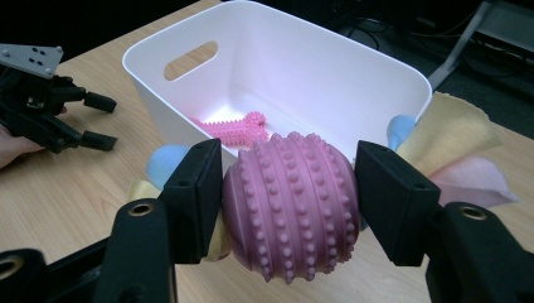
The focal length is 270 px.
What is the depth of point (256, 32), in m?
0.360
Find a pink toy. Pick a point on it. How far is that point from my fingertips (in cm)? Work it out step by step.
Where the fingertips would meet: pixel (288, 167), depth ≈ 11.2 cm
Pink toy: pixel (291, 211), depth ≈ 8.7 cm
Ahead = object depth − fingertip depth = 8.7 − 11.2 = -2.5 cm
Right of the fingertips ≈ -0.1 cm
Down from the fingertips ≈ 1.3 cm
Straight-line distance = √(ahead² + right² + down²) = √((-2.5)² + (-0.1)² + 1.3²) = 2.8 cm
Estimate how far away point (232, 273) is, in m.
0.283
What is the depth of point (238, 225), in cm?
9.0
